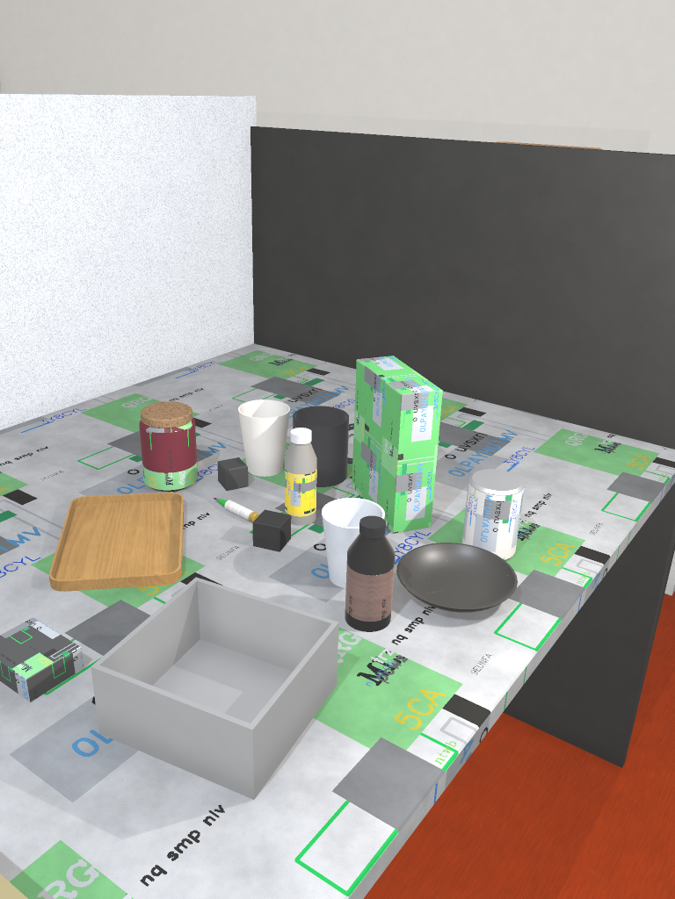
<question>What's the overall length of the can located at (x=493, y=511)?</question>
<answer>approx. 11.0 cm</answer>
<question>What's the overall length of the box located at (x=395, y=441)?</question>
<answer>approx. 25.2 cm</answer>
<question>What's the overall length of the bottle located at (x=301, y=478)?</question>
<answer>approx. 14.6 cm</answer>
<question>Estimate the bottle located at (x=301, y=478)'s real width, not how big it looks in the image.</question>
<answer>approx. 4.4 cm</answer>
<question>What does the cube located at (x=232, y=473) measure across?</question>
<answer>approx. 4.6 cm</answer>
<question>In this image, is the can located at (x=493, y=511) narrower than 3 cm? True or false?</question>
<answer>false</answer>
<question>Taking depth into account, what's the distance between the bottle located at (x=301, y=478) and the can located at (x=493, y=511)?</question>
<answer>approx. 27.3 cm</answer>
